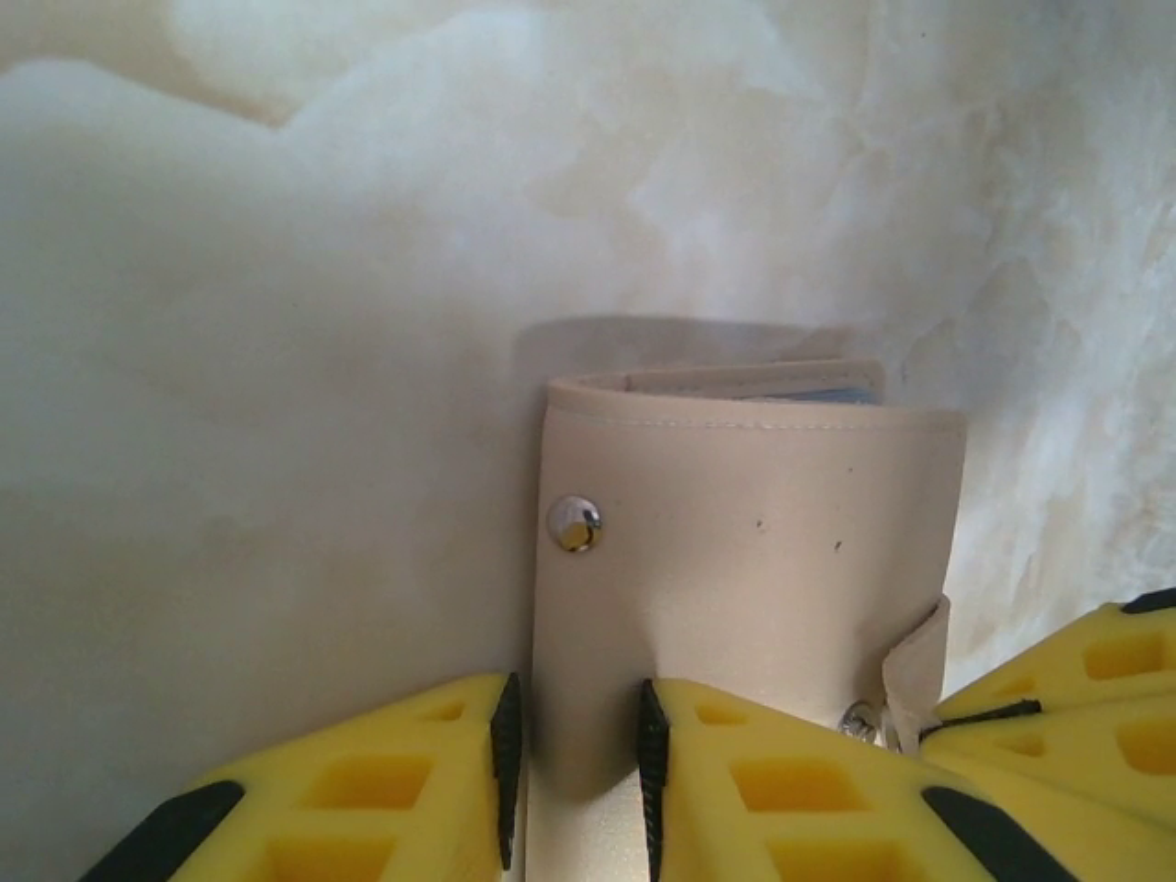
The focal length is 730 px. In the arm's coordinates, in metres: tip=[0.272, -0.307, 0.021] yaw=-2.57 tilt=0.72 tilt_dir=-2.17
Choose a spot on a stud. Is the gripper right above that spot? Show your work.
Stud: at (576, 524)
Spot straight below the gripper: (582, 711)
Offset right in the picture ≈ -0.003 m
Offset up in the picture ≈ 0.027 m
Picture right, in the arm's axes = (cos(yaw), sin(yaw)) = (cos(-2.57), sin(-2.57)) = (-0.841, -0.541)
Picture up, in the arm's axes = (-sin(yaw), cos(yaw)) = (0.541, -0.841)
Move = offset right * picture right + offset up * picture up = -0.003 * (-0.841, -0.541) + 0.027 * (0.541, -0.841) = (0.017, -0.021) m
Target = tip + move = (0.272, -0.307) + (0.017, -0.021) = (0.289, -0.328) m
Distance to move = sqrt(0.017^2 + (-0.021)^2) = 0.027 m
Lined up (within 0.02 m)? 0.027 >= 0.02, so no
